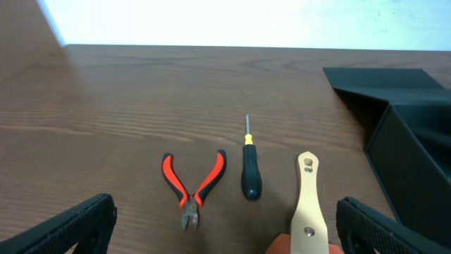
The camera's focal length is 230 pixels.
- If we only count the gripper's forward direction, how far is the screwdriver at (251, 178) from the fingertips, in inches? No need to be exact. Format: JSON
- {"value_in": 6}
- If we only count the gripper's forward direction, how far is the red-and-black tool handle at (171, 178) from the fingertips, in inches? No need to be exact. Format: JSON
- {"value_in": 6}
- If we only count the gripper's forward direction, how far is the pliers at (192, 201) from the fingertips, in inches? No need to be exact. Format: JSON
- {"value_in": 5}
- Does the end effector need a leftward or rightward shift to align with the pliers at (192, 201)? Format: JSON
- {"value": "left"}
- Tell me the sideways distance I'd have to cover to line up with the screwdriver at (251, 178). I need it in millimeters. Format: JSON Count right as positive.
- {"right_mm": 28}
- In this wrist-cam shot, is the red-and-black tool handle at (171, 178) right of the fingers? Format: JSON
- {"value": false}
